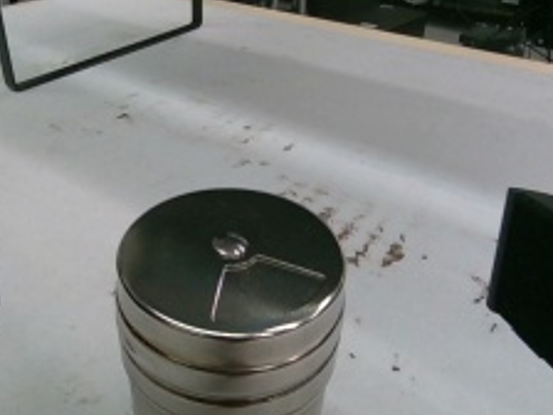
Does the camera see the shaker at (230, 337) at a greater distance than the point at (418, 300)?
no
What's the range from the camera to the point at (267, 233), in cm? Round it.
Its depth is about 10 centimeters.
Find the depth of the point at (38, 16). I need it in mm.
It's roughly 497 millimeters from the lens.
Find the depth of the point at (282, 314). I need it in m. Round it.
0.08 meters, roughly.
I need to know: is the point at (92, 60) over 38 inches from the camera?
no
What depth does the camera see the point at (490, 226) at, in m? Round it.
The depth is 0.25 meters.
